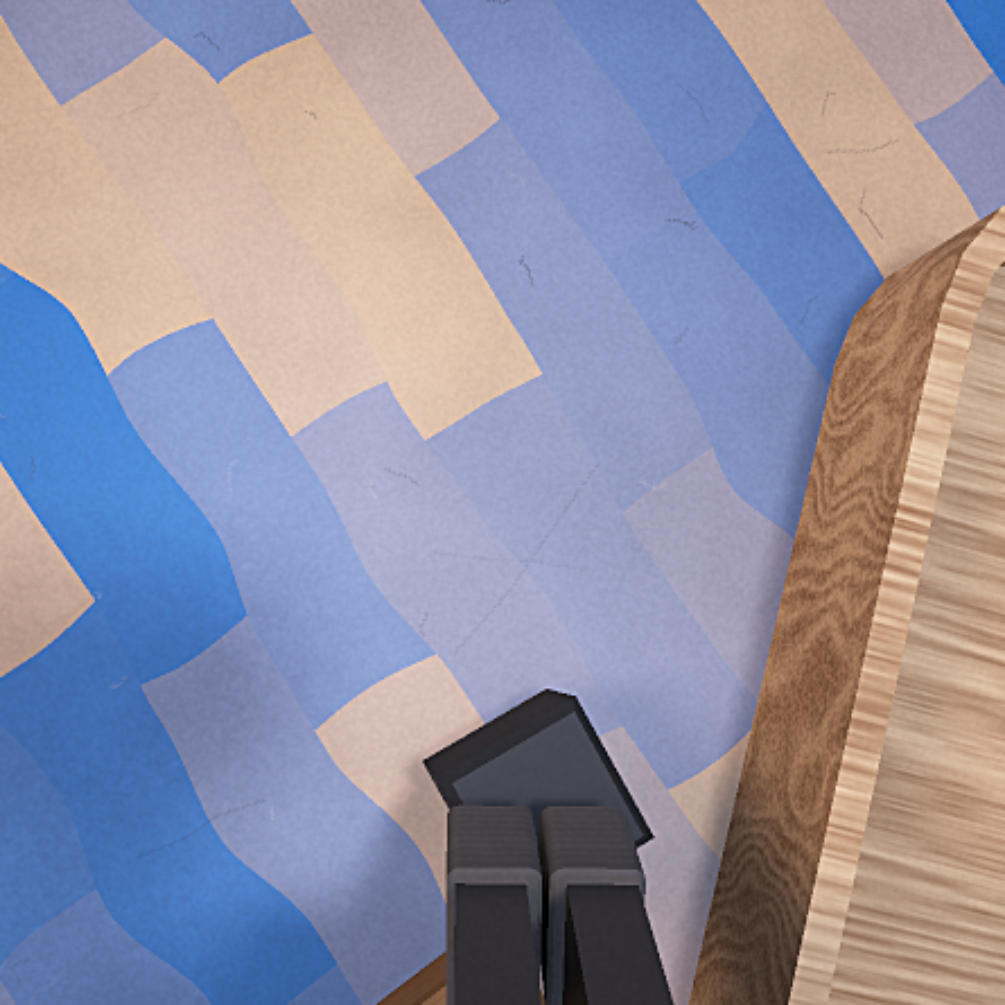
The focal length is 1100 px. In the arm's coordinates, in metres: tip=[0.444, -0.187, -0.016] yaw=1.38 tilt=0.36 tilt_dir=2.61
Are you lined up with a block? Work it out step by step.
Block: at (536, 764)
Going straight down, the gripper lands at: (530, 870)
Offset right in the image: about 0.001 m
Offset up in the image: about 0.012 m
Image right, in the arm's axes = (cos(yaw), sin(yaw)) = (cos(1.38), sin(1.38)) = (0.190, 0.982)
Image up, in the arm's axes = (-sin(yaw), cos(yaw)) = (-0.982, 0.190)
Move = offset right * image right + offset up * image up = 0.001 * (0.190, 0.982) + 0.012 * (-0.982, 0.190) = (-0.012, 0.003) m
Goal = tip + move = (0.444, -0.187) + (-0.012, 0.003) = (0.432, -0.184) m
Distance to move = sqrt((-0.012)^2 + 0.003^2) = 0.012 m
Lined up (within 0.02 m)? 0.012 < 0.02, so yes
